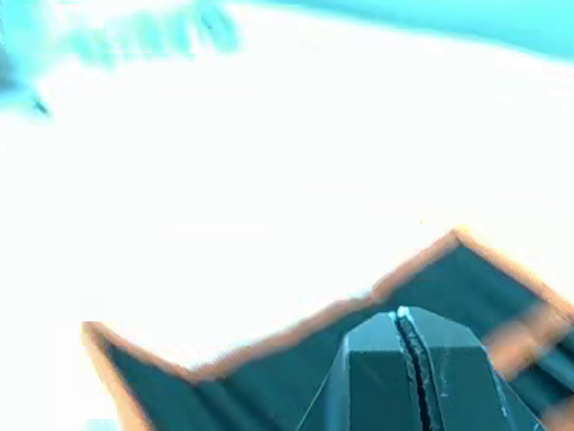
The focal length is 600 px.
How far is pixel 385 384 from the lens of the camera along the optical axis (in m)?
0.067

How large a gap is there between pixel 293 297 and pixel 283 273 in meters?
0.018

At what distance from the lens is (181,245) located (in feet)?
0.898

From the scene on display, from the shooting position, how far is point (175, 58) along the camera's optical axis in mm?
522

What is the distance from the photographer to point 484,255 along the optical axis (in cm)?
26.0

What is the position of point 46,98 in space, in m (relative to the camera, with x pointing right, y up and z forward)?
(-0.163, 0.079, 0.435)

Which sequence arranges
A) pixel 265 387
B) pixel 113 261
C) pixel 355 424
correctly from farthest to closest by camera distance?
pixel 113 261 → pixel 265 387 → pixel 355 424

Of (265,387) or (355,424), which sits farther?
(265,387)

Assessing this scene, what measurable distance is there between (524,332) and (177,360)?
0.127 m

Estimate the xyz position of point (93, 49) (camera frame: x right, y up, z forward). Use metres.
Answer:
(-0.139, 0.119, 0.462)

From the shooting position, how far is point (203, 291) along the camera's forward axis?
0.245 m

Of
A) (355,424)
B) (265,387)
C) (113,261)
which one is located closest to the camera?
(355,424)

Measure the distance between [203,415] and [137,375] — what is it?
0.029 metres

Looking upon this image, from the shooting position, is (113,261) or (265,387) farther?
(113,261)

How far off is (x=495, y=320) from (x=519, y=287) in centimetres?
2.7

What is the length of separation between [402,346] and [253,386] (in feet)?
0.430

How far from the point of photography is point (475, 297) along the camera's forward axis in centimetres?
23.6

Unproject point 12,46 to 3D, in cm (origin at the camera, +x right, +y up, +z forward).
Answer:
(-17.4, 10.7, 41.1)

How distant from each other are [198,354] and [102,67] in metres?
0.326

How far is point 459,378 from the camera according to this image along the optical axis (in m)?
0.068

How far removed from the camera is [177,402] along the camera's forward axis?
0.184 metres

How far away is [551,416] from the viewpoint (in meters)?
0.180
